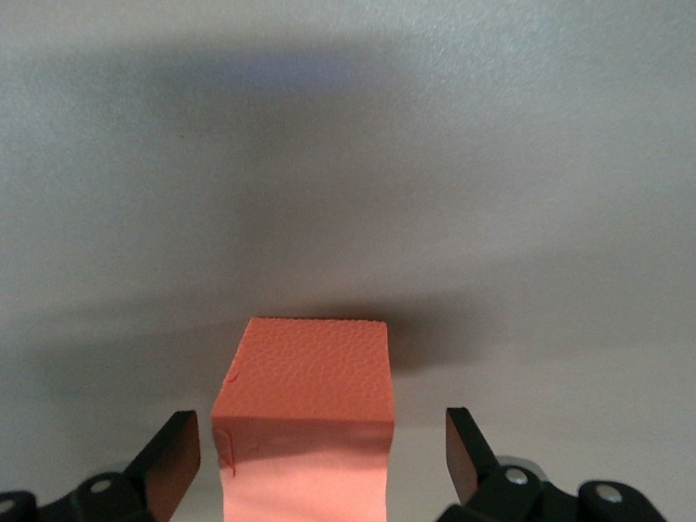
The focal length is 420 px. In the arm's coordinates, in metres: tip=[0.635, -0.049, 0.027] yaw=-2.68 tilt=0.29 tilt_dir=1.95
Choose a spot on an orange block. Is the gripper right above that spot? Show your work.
Orange block: at (302, 410)
Where the gripper would land: (323, 415)
Offset right in the picture: about -0.005 m
Offset up in the picture: about 0.020 m
Picture right, in the arm's axes = (cos(yaw), sin(yaw)) = (cos(-2.68), sin(-2.68)) = (-0.895, -0.445)
Picture up, in the arm's axes = (-sin(yaw), cos(yaw)) = (0.445, -0.895)
Move = offset right * picture right + offset up * picture up = -0.005 * (-0.895, -0.445) + 0.020 * (0.445, -0.895) = (0.013, -0.016) m
New position = tip + move = (0.635, -0.049) + (0.013, -0.016) = (0.648, -0.065) m
Length of the move = sqrt(0.013^2 + (-0.016)^2) = 0.021 m
Lined up (within 0.02 m)? 0.021 >= 0.02, so no
